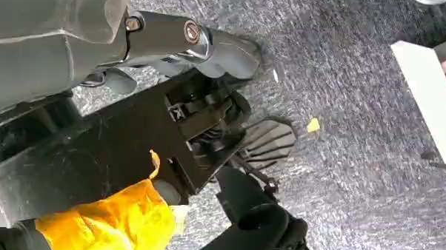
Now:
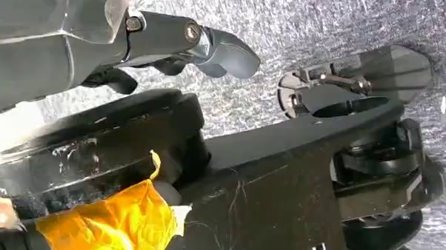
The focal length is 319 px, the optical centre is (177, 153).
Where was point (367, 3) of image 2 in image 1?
[203, 10]
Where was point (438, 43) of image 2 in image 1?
[257, 32]
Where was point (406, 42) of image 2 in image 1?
[238, 35]
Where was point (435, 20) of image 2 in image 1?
[251, 16]
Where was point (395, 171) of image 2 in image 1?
[212, 101]
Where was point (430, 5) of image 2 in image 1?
[244, 6]
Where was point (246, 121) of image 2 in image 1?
hidden
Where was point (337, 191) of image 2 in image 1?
[178, 121]
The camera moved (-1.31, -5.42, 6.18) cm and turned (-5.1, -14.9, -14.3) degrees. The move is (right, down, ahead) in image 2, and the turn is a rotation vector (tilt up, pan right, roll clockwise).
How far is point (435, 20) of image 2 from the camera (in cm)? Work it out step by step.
Match in image 1: (251, 16)
Lens distortion: too large to triangulate
Depth by eye ≈ 39.8 cm
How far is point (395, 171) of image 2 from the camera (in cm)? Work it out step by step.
Match in image 1: (212, 101)
Lens distortion: small
With the camera's turn undone = (212, 101) rotated by (5.1, 14.9, 14.3) degrees = (318, 89)
Parallax in y = 89 − 171 = -82 px
Pixels from centre = 89 − 153 = -64 px
Depth = (focal length × move down − pixels from centre × move ahead) / parallax = (319 × (-5.42) − (-64) × 6.18) / (-82) = (-1728.98 − (-395.52)) / (-82) = -1333.46 / (-82) = 16.3 cm
